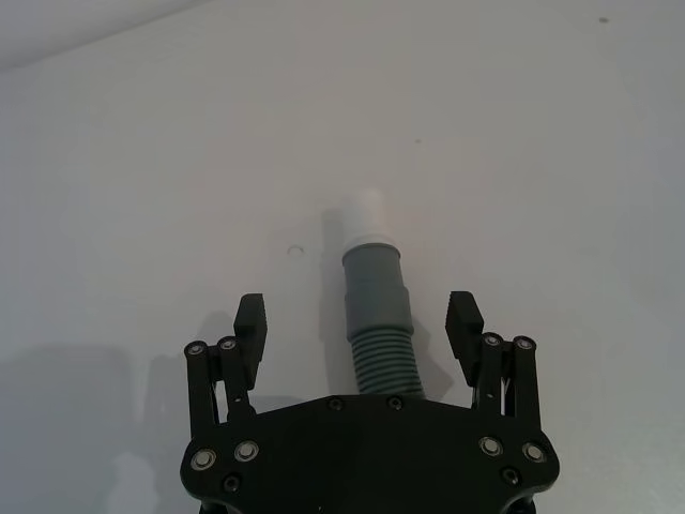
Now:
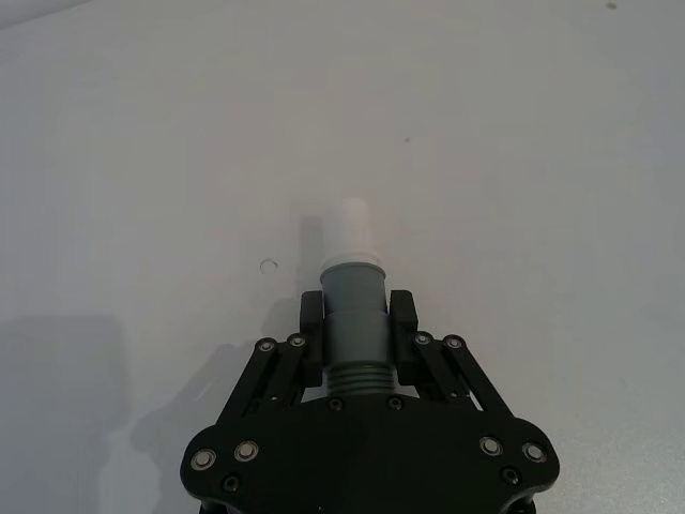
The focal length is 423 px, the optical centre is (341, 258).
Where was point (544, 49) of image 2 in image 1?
[539, 59]
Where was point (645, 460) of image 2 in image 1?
[638, 415]
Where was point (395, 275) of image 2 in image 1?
[408, 258]
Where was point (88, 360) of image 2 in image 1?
[138, 334]
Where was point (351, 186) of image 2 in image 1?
[367, 182]
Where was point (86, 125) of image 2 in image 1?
[131, 134]
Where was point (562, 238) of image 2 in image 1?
[559, 223]
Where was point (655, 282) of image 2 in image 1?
[645, 259]
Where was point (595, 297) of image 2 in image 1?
[590, 274]
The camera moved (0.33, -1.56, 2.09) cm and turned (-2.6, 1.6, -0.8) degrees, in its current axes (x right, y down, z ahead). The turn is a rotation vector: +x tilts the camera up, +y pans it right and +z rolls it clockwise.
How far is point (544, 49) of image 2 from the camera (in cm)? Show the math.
In image 1: (539, 59)
Lens distortion: small
Without the rotation = (539, 59) rotated by (2.6, -1.6, 0.8) degrees = (532, 41)
Disparity in x = 532 - 544 = -12 px
Pixels from centre = 532 - 341 = 191 px
Depth = (focal length · move right - pixels from centre · move ahead) / disparity = (423 · 0.33 - 191 · 2.09) / (-12) = (139.59 - 399.19) / (-12) = -259.6 / (-12) = 21.6 cm
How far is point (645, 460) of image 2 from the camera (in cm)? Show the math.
In image 1: (638, 415)
Lens distortion: small
Without the rotation = (638, 415) rotated by (2.6, -1.6, 0.8) degrees = (614, 395)
Disparity in y = 395 - 460 = -65 px
Pixels from centre = 395 - 258 = 137 px
Depth = (focal length · move down - pixels from centre · move ahead) / disparity = (423 · (-1.56) - 137 · 2.09) / (-65) = (-659.88 - 286.33) / (-65) = -946.21 / (-65) = 14.6 cm
